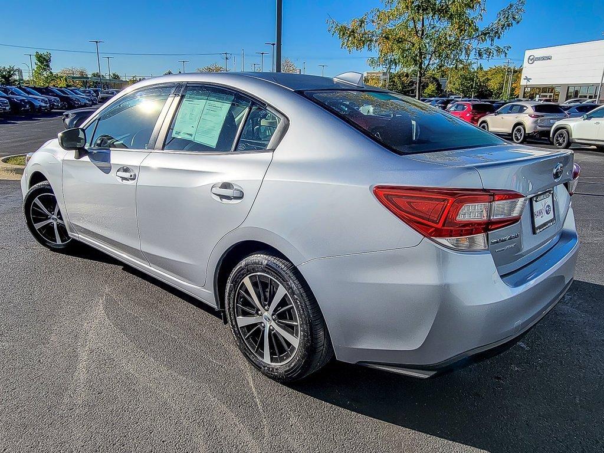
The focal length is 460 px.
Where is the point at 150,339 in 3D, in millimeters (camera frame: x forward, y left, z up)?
(3006, 985, -736)

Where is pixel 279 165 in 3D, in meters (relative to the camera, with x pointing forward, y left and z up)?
(2.39, 0.11, 0.32)

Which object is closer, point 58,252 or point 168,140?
point 168,140

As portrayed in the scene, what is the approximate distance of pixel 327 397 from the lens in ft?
8.16

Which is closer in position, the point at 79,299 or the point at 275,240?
the point at 275,240

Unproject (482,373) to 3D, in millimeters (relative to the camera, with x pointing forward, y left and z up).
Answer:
(2734, -1071, -872)

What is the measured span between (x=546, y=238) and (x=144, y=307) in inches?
106

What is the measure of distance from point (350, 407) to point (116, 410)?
1191 millimetres

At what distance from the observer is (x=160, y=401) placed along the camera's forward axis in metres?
2.42

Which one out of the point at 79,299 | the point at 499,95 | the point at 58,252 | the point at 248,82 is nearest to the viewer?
the point at 248,82

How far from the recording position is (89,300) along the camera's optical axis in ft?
11.6

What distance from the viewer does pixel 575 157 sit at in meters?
13.5

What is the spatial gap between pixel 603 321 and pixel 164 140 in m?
3.37

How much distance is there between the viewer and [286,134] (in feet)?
8.11

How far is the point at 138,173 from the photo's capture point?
3123mm

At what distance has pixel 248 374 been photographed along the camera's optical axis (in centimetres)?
266

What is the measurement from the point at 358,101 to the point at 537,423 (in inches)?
79.3

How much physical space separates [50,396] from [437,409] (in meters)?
2.03

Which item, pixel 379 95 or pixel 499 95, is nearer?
pixel 379 95

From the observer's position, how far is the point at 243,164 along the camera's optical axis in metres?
2.54

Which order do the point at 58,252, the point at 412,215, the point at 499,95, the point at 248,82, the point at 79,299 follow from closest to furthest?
the point at 412,215 < the point at 248,82 < the point at 79,299 < the point at 58,252 < the point at 499,95

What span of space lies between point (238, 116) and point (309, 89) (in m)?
0.46

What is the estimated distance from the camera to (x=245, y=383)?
8.45 feet
